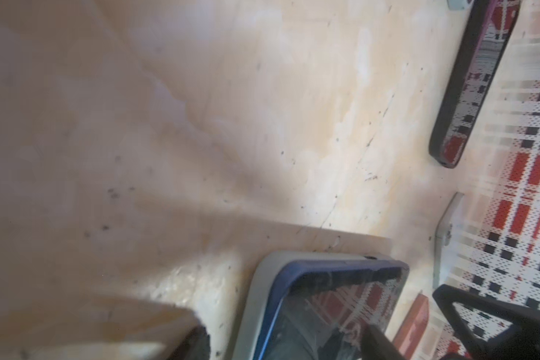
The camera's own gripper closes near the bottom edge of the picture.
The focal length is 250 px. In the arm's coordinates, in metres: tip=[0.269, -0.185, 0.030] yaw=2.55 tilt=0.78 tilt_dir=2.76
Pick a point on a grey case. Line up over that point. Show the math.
Grey case: pixel (251, 317)
Where the gripper would land: (272, 333)
Gap right in the image ≈ -0.004 m
Gap up in the image ≈ 0.004 m
Image right, in the arm's axes = (cos(yaw), sin(yaw)) = (cos(2.55), sin(2.55)) = (-0.830, 0.558)
Image up, in the arm's axes = (-sin(yaw), cos(yaw)) = (-0.558, -0.830)
Move = gap right × image right + gap up × image up = -0.004 × (-0.830, 0.558) + 0.004 × (-0.558, -0.830) = (0.001, -0.006) m
Target = tip + move = (0.269, -0.185) + (0.001, -0.006) = (0.270, -0.191) m
Distance to move = √(0.001² + (-0.006)²) = 0.006 m
Lined up before moving (within 0.02 m)? 0.006 < 0.02, so yes
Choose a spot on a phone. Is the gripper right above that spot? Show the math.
Phone: pixel (311, 340)
Where the gripper would land: (272, 333)
Gap right in the image ≈ 0.024 m
Gap up in the image ≈ -0.019 m
Image right, in the arm's axes = (cos(yaw), sin(yaw)) = (cos(2.55), sin(2.55)) = (-0.830, 0.558)
Image up, in the arm's axes = (-sin(yaw), cos(yaw)) = (-0.558, -0.830)
Move = gap right × image right + gap up × image up = 0.024 × (-0.830, 0.558) + (-0.019) × (-0.558, -0.830) = (-0.009, 0.029) m
Target = tip + move = (0.269, -0.185) + (-0.009, 0.029) = (0.260, -0.156) m
Distance to move = √((-0.009)² + 0.029²) = 0.030 m
Lined up (within 0.02 m)? 0.030 ≥ 0.02, so no
